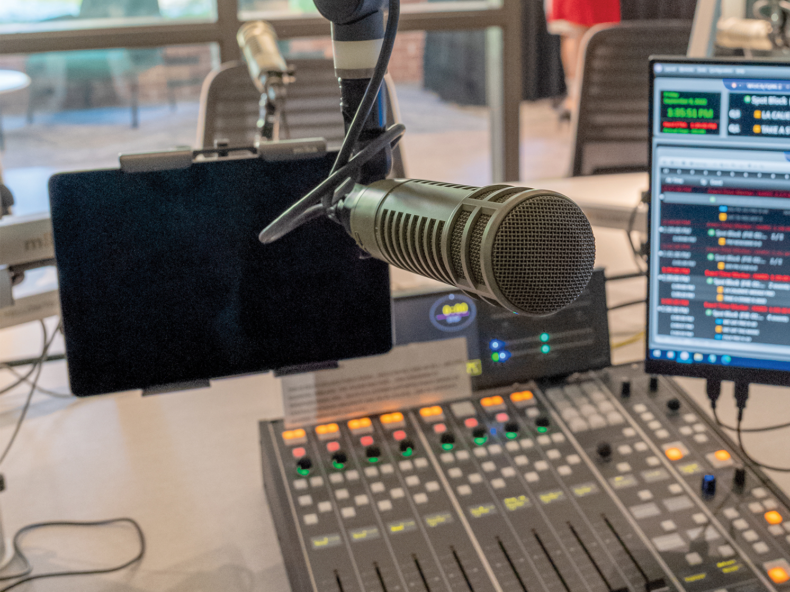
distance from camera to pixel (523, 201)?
0.628 metres
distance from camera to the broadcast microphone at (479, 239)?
0.624 metres
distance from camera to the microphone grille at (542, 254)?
0.628 metres
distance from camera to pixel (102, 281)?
0.847 metres
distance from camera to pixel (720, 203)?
0.886 metres
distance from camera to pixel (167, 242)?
0.859 metres
